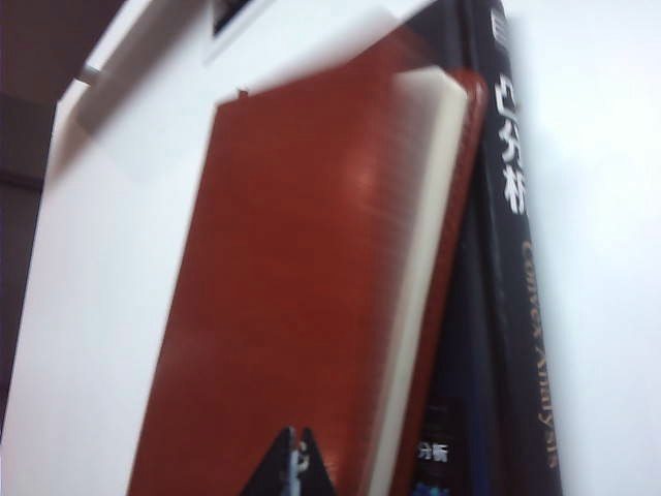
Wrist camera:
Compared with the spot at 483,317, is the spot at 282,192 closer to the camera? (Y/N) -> N
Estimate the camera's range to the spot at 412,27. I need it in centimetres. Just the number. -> 17
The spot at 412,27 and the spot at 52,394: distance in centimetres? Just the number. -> 52
